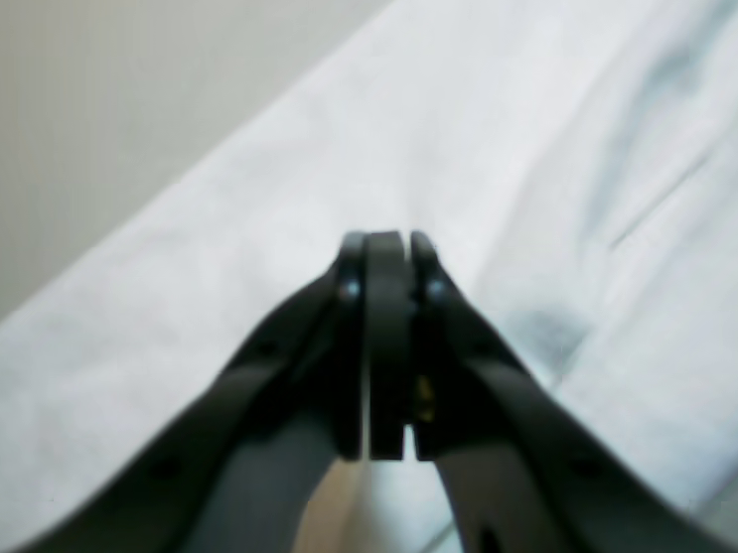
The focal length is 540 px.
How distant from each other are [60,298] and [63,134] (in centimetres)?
7.8

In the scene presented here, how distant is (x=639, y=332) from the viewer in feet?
0.62

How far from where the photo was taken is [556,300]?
187mm

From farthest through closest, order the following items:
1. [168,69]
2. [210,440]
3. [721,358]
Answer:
[168,69], [721,358], [210,440]

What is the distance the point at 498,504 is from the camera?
7.3 centimetres

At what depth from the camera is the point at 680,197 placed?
0.633ft

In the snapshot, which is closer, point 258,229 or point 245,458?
point 245,458

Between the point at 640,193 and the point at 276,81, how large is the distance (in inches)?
6.06

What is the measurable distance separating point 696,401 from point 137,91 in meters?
0.26

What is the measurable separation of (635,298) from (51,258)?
0.742 ft

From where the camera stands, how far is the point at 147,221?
0.728ft

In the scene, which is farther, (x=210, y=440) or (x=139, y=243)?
(x=139, y=243)

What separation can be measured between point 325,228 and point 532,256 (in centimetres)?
7.8

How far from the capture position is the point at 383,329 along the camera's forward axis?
0.315 feet

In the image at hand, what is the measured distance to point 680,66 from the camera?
20.0 centimetres

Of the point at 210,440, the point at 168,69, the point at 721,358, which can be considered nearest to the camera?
the point at 210,440

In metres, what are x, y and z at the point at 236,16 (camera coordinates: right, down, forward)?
(-0.061, -0.119, 0.253)

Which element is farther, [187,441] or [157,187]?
[157,187]

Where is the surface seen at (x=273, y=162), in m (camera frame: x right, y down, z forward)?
(-0.039, -0.046, 0.223)

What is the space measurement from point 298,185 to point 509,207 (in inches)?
3.26

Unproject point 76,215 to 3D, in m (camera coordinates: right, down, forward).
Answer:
(-0.121, -0.025, 0.227)

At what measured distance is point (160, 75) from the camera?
9.74 inches

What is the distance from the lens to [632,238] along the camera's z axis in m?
0.19
